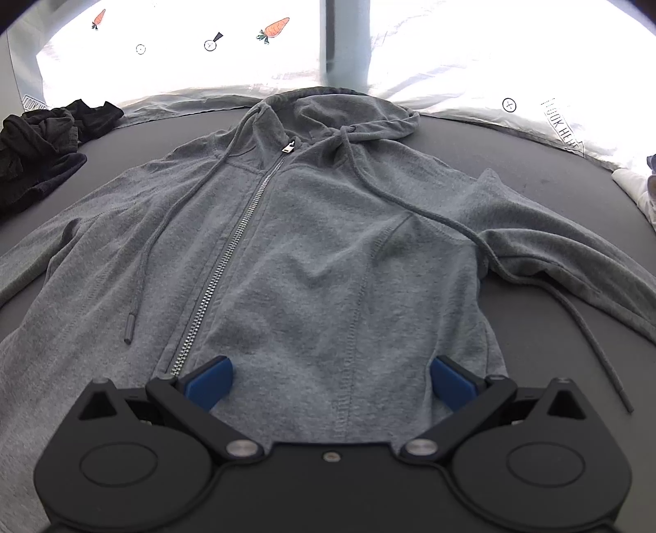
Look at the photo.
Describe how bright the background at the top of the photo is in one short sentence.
The background at the top is very bright and overexposed.
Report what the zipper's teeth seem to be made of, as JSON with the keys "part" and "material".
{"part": "zipper teeth", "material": "metal"}
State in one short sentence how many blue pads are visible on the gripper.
There are two blue pads visible on the gripper.
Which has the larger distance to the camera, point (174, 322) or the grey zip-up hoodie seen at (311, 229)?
Comparing how far point (174, 322) and the grey zip-up hoodie seen at (311, 229) are from the camera, the farther is the grey zip-up hoodie seen at (311, 229).
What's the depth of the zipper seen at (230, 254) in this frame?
Along the camera's viewing axis, the zipper seen at (230, 254) is 206 mm out.
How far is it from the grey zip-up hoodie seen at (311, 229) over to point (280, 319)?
Straight-line distance, the grey zip-up hoodie seen at (311, 229) to point (280, 319): 81 mm.
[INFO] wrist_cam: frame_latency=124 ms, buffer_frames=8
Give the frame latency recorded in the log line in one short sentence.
The recorded frame latency is 124 ms.
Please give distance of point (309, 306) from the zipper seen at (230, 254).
The actual distance between point (309, 306) and the zipper seen at (230, 254) is close to 76 mm.
